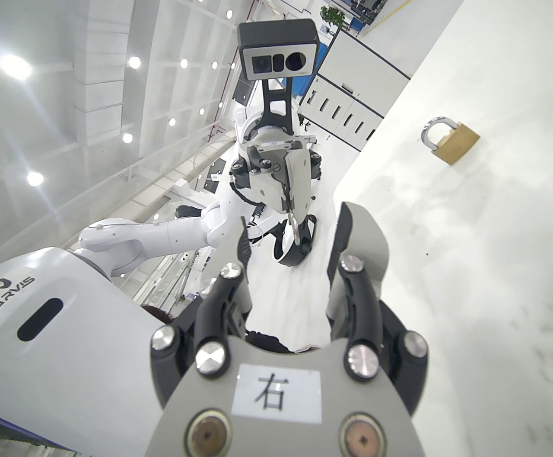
**Point to the brass padlock.**
(451, 140)

**More than 0.05m between the camera and pixel (206, 321)? True or false?**
True

**Looking from the camera, how much further away is pixel (493, 271) than pixel (351, 207)? Answer in metres.**
0.058m

